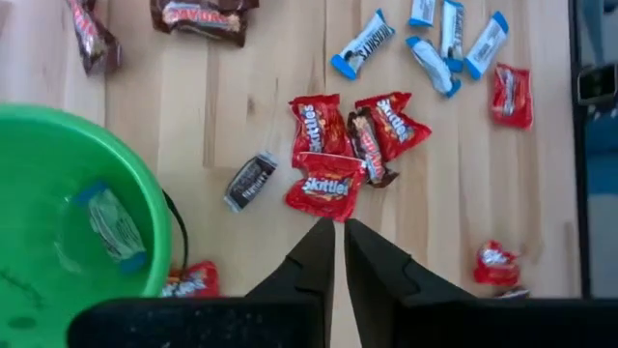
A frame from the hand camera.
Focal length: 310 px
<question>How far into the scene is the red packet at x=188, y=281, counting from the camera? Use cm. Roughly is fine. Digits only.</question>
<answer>31</answer>
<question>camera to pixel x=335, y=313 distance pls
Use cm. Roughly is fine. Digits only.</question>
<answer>35</answer>
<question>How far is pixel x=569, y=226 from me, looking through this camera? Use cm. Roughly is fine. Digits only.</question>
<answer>42</answer>
